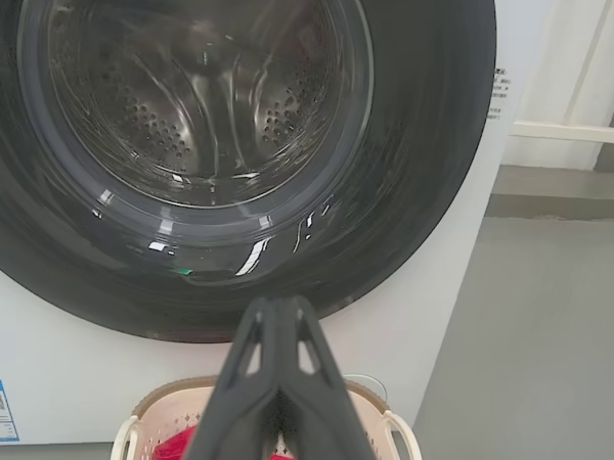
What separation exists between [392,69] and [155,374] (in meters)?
0.434

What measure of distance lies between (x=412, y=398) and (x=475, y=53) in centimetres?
41.2

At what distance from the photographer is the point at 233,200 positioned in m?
0.531

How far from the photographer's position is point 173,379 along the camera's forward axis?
0.589 m

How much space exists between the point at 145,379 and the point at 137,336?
68 millimetres

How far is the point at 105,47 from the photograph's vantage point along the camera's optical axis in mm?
446

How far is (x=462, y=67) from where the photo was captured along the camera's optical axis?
450mm

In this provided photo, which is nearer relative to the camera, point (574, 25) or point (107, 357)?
point (107, 357)

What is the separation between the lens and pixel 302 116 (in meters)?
0.505

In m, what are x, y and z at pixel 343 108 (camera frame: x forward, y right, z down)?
(0.494, 0.035, -0.117)

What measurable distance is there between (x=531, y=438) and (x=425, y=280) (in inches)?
17.45

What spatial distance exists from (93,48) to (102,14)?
0.099ft

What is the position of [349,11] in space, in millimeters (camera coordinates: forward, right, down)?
(444, 37, -189)

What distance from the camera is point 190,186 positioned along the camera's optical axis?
51.8 cm

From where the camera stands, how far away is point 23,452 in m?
0.585

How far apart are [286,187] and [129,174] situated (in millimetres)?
160

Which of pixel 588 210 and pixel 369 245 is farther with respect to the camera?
pixel 588 210

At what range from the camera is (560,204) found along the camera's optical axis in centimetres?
158.1

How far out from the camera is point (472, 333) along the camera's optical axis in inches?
40.70

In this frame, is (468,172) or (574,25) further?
(574,25)

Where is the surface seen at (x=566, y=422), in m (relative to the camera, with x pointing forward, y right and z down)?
(0.844, 0.444, 0.331)
